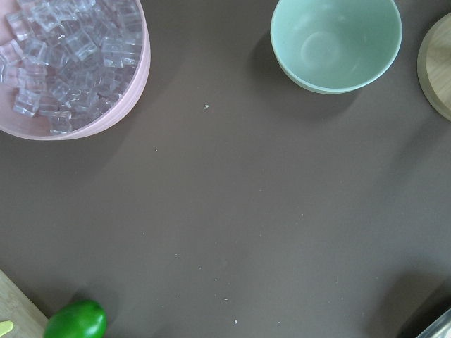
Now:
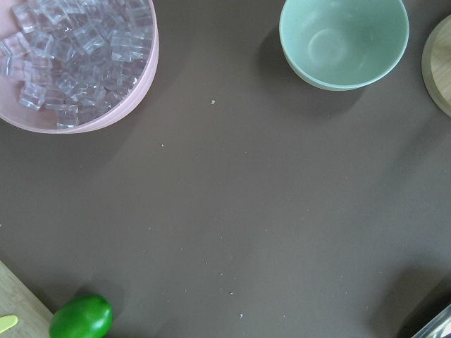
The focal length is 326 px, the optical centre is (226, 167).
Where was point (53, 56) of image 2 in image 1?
[47, 63]
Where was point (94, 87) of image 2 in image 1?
[87, 93]
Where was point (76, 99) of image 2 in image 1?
[69, 105]
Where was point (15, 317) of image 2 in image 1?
[11, 323]
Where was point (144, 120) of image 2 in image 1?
[138, 125]
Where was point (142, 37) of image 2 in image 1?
[133, 43]
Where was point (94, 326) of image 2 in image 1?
[88, 332]
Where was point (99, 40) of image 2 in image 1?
[92, 46]
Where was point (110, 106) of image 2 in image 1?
[101, 112]
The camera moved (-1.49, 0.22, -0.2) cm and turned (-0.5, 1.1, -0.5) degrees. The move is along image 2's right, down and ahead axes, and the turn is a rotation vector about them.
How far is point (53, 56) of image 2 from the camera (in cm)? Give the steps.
Same point in image 1: (47, 63)
Lens distortion: small
Corrected for the turn = (47, 63) rotated by (0.5, -1.1, 0.5) degrees = (39, 57)
Shift in x = 39 - 53 = -14 px
Pixels from centre = 39 - 226 = -187 px
Depth = (focal length * move right - pixels from centre * move ahead) / shift = (326 * (-1.49) - (-187) * (-0.2)) / (-14) = (-485.74 - 37.4) / (-14) = -523.14 / (-14) = 37.4 cm
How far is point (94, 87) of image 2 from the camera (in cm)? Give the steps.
Same point in image 1: (87, 93)
Lens distortion: small
Corrected for the turn = (87, 93) rotated by (0.5, -1.1, 0.5) degrees = (80, 88)
Shift in x = 80 - 94 = -14 px
Pixels from centre = 80 - 226 = -146 px
Depth = (focal length * move right - pixels from centre * move ahead) / shift = (326 * (-1.49) - (-146) * (-0.2)) / (-14) = (-485.74 - 29.2) / (-14) = -514.94 / (-14) = 36.8 cm
